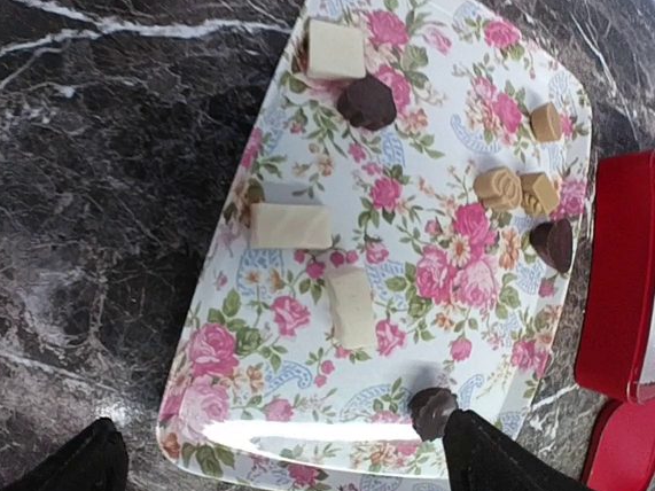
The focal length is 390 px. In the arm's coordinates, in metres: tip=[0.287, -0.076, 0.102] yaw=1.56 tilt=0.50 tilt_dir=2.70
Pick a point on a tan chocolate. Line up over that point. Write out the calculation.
Tan chocolate: pixel (498, 188)
Where the gripper would land: (245, 356)
Gap right in the picture ≈ 0.133 m
Gap up in the picture ≈ 0.079 m
Picture right, in the arm's axes = (cos(yaw), sin(yaw)) = (cos(1.56), sin(1.56)) = (0.011, 1.000)
Picture up, in the arm's axes = (-sin(yaw), cos(yaw)) = (-1.000, 0.011)
Move = gap right * picture right + gap up * picture up = 0.133 * (0.011, 1.000) + 0.079 * (-1.000, 0.011) = (-0.078, 0.134) m
Target = tip + move = (0.287, -0.076) + (-0.078, 0.134) = (0.209, 0.058) m
Length of the move = sqrt((-0.078)^2 + 0.134^2) = 0.155 m
Lined up before the move (within 0.02 m)? 0.155 >= 0.02, so no
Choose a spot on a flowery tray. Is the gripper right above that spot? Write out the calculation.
Flowery tray: pixel (273, 408)
Where the gripper would land: (245, 356)
Gap right in the picture ≈ 0.013 m
Gap up in the picture ≈ -0.029 m
Picture right, in the arm's axes = (cos(yaw), sin(yaw)) = (cos(1.56), sin(1.56)) = (0.011, 1.000)
Picture up, in the arm's axes = (-sin(yaw), cos(yaw)) = (-1.000, 0.011)
Move = gap right * picture right + gap up * picture up = 0.013 * (0.011, 1.000) + (-0.029) * (-1.000, 0.011) = (0.029, 0.013) m
Target = tip + move = (0.287, -0.076) + (0.029, 0.013) = (0.316, -0.063) m
Length of the move = sqrt(0.029^2 + 0.013^2) = 0.032 m
Lined up (within 0.02 m)? 0.032 >= 0.02, so no
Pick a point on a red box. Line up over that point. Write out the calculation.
Red box: pixel (617, 318)
Where the gripper would land: (245, 356)
Gap right in the picture ≈ 0.249 m
Gap up in the picture ≈ -0.005 m (measured parallel to the ground, though from here the point appears above the landing spot)
Picture right, in the arm's axes = (cos(yaw), sin(yaw)) = (cos(1.56), sin(1.56)) = (0.011, 1.000)
Picture up, in the arm's axes = (-sin(yaw), cos(yaw)) = (-1.000, 0.011)
Move = gap right * picture right + gap up * picture up = 0.249 * (0.011, 1.000) + (-0.005) * (-1.000, 0.011) = (0.008, 0.249) m
Target = tip + move = (0.287, -0.076) + (0.008, 0.249) = (0.295, 0.173) m
Length of the move = sqrt(0.008^2 + 0.249^2) = 0.249 m
Lined up before the move (within 0.02 m)? 0.249 >= 0.02, so no
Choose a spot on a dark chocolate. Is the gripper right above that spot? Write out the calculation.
Dark chocolate: pixel (365, 104)
Where the gripper would land: (245, 356)
Gap right in the picture ≈ 0.055 m
Gap up in the picture ≈ 0.116 m
Picture right, in the arm's axes = (cos(yaw), sin(yaw)) = (cos(1.56), sin(1.56)) = (0.011, 1.000)
Picture up, in the arm's axes = (-sin(yaw), cos(yaw)) = (-1.000, 0.011)
Move = gap right * picture right + gap up * picture up = 0.055 * (0.011, 1.000) + 0.116 * (-1.000, 0.011) = (-0.115, 0.056) m
Target = tip + move = (0.287, -0.076) + (-0.115, 0.056) = (0.172, -0.020) m
Length of the move = sqrt((-0.115)^2 + 0.056^2) = 0.128 m
Lined up (within 0.02 m)? 0.128 >= 0.02, so no
